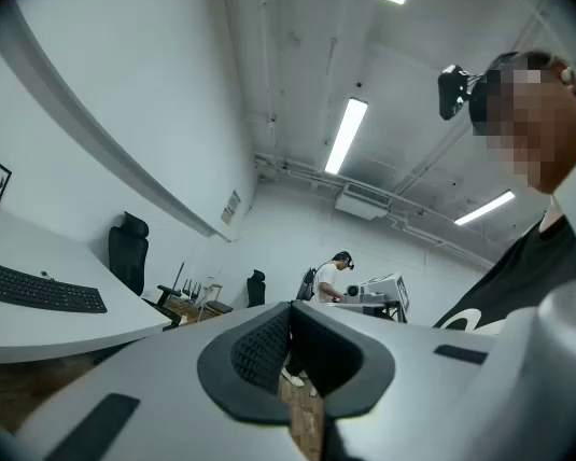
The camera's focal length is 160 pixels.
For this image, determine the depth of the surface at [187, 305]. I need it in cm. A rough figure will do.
197
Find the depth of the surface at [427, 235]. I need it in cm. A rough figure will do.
296
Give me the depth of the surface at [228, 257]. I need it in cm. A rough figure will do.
306
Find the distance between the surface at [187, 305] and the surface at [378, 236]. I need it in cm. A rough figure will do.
378
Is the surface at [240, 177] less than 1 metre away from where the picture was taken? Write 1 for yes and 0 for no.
0
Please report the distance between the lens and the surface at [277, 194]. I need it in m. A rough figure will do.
3.57
